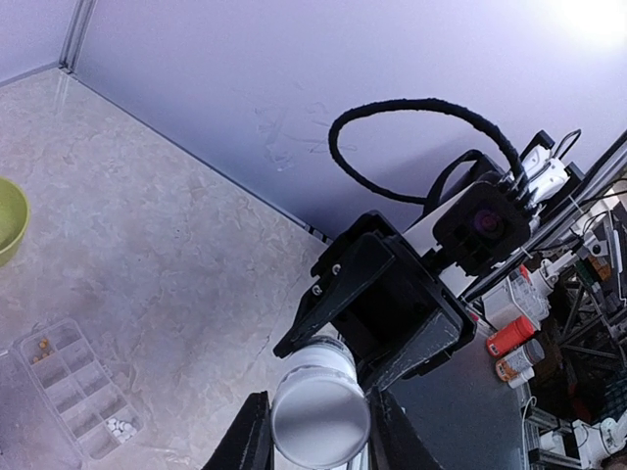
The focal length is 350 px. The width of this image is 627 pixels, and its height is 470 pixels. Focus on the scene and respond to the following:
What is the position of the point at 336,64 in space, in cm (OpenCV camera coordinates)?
(3.6, -28.2, 52.1)

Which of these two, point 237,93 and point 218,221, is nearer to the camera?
point 218,221

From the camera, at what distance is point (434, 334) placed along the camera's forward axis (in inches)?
6.38

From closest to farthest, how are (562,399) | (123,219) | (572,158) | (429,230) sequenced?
(429,230), (123,219), (572,158), (562,399)

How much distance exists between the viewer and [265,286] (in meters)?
0.47

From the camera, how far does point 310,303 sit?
0.19 m

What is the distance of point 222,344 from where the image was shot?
1.228 ft

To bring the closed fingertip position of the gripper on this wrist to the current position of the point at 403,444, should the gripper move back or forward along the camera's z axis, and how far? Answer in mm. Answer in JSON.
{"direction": "back", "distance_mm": 30}

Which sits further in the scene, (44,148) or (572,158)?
(572,158)

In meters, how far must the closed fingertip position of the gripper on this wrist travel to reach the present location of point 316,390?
0.01

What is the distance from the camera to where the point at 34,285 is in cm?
27.4

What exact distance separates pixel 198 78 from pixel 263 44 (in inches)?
5.50

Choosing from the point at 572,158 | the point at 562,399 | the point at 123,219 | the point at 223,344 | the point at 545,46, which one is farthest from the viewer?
the point at 562,399

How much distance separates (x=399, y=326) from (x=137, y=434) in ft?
0.83

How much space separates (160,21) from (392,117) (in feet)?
1.52

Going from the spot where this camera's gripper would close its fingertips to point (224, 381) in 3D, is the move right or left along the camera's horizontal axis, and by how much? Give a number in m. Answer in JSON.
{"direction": "left", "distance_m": 0.098}

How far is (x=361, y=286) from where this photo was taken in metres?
0.16

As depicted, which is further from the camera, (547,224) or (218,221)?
(547,224)

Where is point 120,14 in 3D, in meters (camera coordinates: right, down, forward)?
(-0.380, -0.433, 0.505)

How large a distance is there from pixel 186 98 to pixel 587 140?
0.77 metres

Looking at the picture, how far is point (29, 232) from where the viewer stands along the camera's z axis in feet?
0.99

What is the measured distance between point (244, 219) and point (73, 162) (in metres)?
0.28

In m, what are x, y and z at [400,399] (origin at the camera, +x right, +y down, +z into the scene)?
(0.126, 0.241, 0.459)

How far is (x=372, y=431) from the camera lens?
0.09 meters

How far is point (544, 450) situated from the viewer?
522 millimetres

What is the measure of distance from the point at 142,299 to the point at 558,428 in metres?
0.94

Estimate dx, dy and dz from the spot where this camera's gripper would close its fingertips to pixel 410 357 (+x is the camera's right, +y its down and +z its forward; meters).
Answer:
(0.044, 0.007, 0.058)
